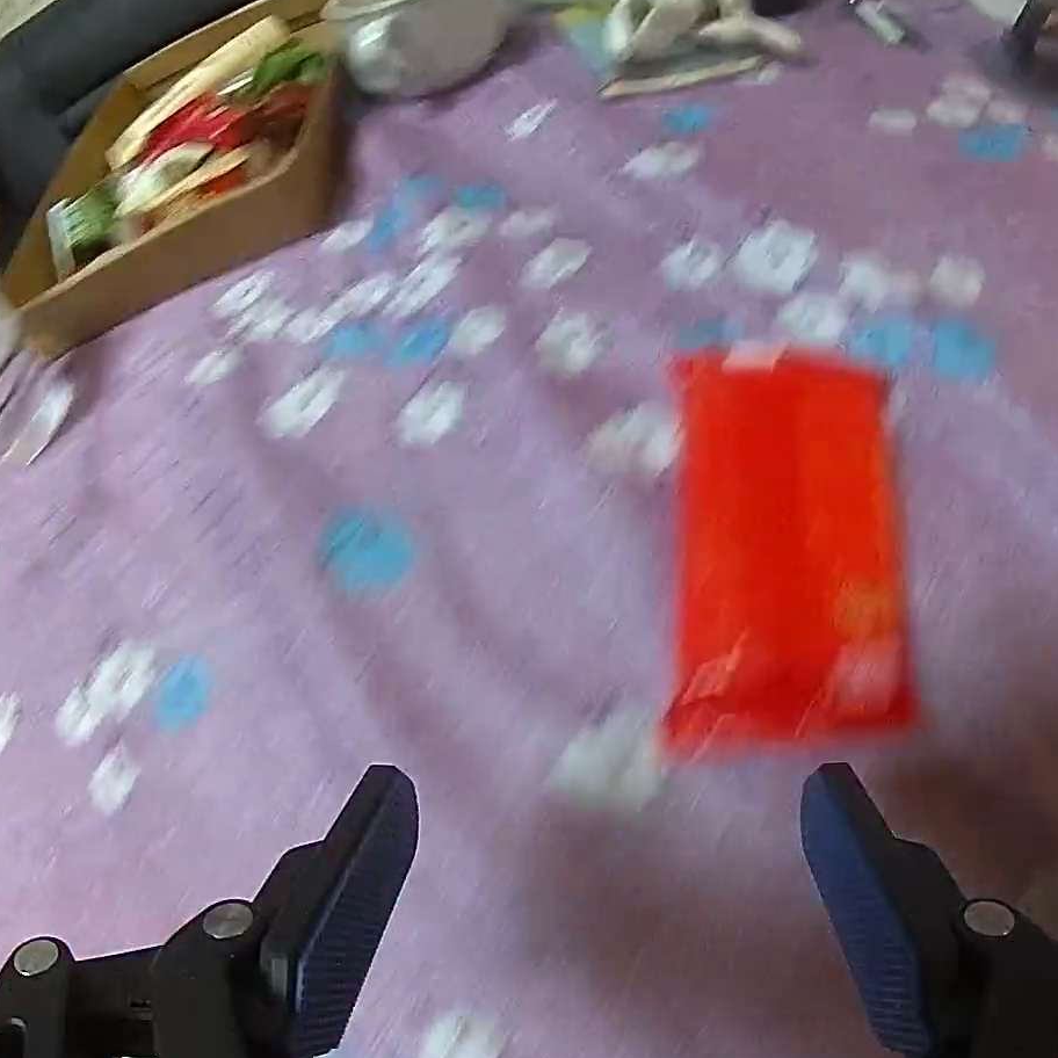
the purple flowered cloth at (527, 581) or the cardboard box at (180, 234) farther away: The cardboard box
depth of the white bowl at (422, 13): 25.1cm
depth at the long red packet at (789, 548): 17.2cm
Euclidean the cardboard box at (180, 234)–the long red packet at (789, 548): 28.2cm
